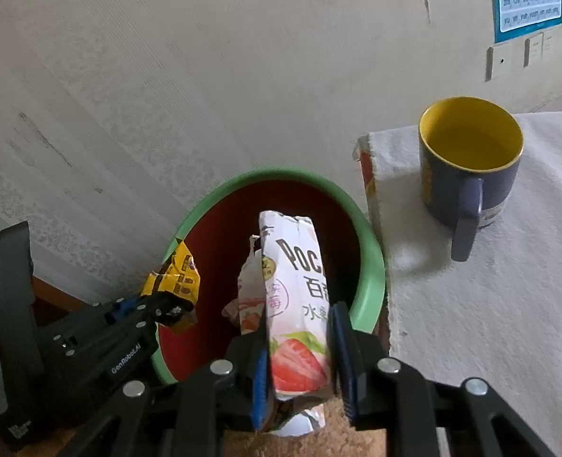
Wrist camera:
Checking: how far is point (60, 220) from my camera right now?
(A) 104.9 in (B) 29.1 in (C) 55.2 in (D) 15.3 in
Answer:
(D) 15.3 in
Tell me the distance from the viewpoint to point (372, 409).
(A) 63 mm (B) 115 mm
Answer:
(A) 63 mm
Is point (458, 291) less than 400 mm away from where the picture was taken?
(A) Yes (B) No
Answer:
(A) Yes
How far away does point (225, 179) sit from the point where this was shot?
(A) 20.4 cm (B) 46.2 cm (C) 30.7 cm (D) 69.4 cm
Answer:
(B) 46.2 cm
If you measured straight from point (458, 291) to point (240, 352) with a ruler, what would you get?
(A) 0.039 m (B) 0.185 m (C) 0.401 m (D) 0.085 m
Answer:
(B) 0.185 m
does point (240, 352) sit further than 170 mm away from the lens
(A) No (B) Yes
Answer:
(A) No
